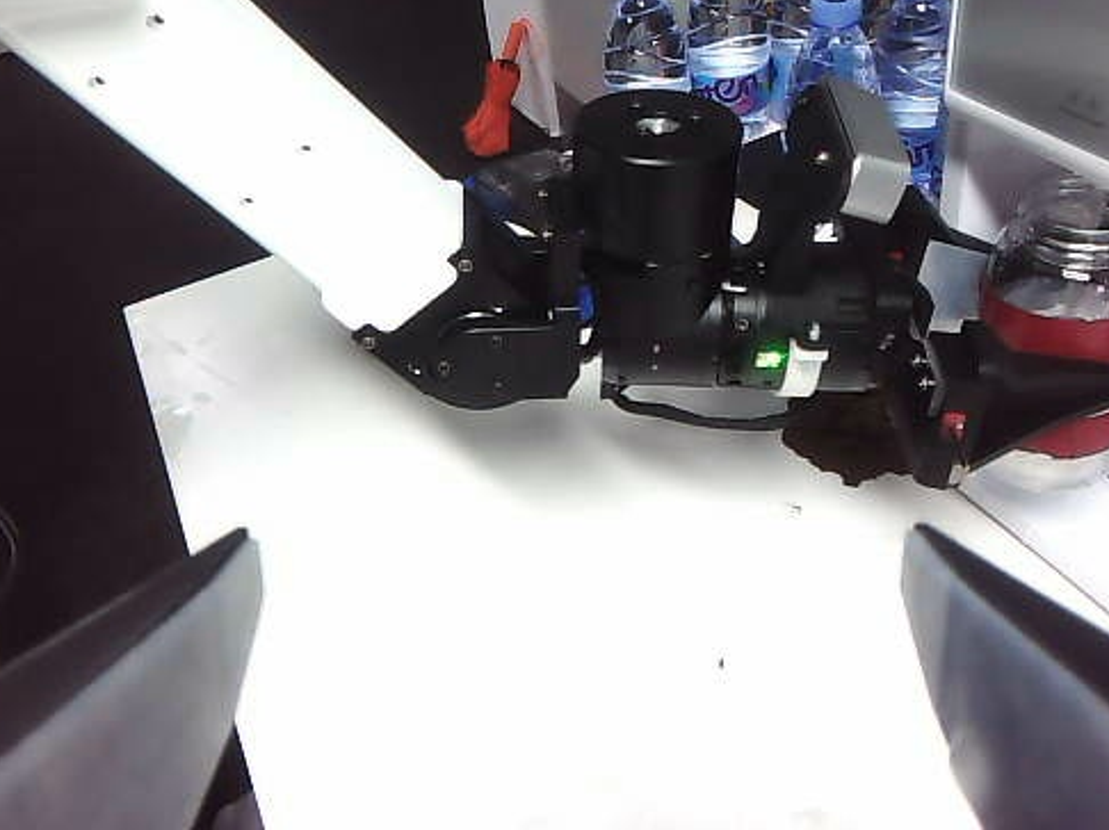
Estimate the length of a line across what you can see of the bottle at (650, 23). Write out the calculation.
Physical size ≈ 5.0 cm
Opposite edges: (610, 23), (676, 23)
Apparent size = 676 - 610 = 66 px
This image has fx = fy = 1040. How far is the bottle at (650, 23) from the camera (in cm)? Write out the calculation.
Distance = focal length * physical size / apparent size = 1040 * 5.0 / 66 = 78.8 cm
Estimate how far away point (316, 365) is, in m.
0.682
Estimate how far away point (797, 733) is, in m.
0.443
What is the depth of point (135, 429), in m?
1.877
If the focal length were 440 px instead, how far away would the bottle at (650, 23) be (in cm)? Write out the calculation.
Distance = focal length * physical size / apparent size = 440 * 5.0 / 66 = 33.3 cm
